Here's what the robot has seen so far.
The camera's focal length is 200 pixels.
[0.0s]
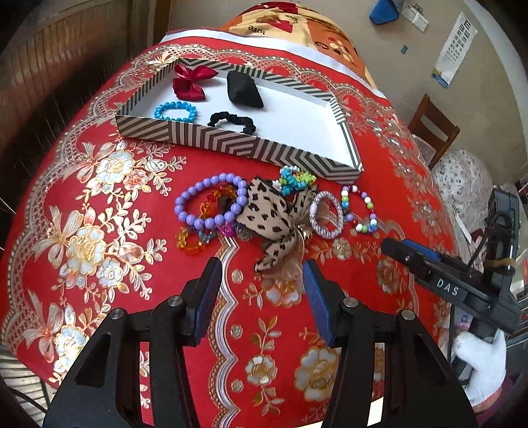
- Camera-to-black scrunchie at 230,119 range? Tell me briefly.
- The black scrunchie at 230,119 sits about 10.4 in away.
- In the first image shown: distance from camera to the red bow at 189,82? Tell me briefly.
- 10.7 in or so.
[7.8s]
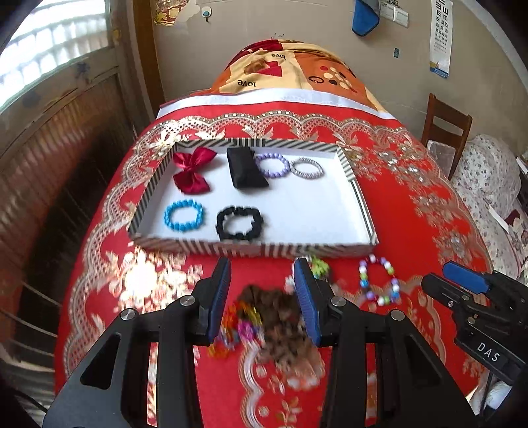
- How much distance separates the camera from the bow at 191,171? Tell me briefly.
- Looks like 13.1 in.
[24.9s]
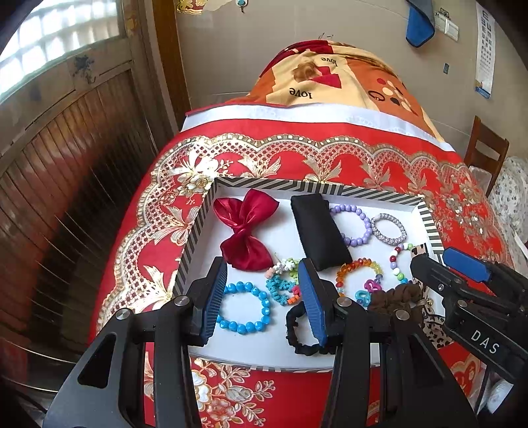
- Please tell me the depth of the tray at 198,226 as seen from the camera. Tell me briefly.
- Somewhere near 9.4 in.
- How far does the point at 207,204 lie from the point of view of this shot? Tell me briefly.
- I'd say 10.3 in.
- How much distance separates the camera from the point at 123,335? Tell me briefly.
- Depth: 2.1 in.
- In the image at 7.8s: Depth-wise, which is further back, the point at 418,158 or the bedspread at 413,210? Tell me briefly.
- The point at 418,158.
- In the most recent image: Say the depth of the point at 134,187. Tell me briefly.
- Roughly 18.4 in from the viewpoint.
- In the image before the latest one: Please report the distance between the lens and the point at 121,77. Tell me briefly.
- 17.3 in or so.
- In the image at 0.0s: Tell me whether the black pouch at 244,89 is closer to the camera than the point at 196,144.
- nope
